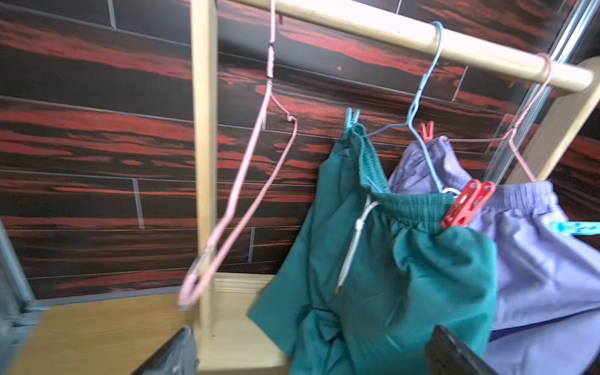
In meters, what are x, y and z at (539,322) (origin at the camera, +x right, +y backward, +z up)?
(0.304, -0.294, -0.160)

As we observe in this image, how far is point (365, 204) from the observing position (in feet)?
1.18

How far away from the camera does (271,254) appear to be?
0.64 meters

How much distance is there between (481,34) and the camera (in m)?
0.54

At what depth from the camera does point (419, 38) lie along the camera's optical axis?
0.29 metres

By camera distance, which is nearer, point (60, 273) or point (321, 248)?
point (321, 248)

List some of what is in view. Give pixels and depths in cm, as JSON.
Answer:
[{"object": "red clothespin", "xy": [467, 203], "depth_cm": 22.6}]

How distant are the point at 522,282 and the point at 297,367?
14.22 inches

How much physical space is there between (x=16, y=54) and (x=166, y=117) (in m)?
0.18

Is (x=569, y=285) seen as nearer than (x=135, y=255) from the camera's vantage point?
Yes

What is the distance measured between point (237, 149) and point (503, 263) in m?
0.47

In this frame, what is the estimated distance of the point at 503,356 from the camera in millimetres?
313

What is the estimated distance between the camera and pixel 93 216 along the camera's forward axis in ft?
1.56

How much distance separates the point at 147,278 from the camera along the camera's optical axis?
57.1cm

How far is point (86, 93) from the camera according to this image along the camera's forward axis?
391mm

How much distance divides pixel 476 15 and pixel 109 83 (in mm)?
694

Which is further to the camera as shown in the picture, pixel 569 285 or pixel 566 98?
pixel 566 98

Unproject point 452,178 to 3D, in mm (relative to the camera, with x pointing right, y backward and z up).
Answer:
(260, -413, 13)
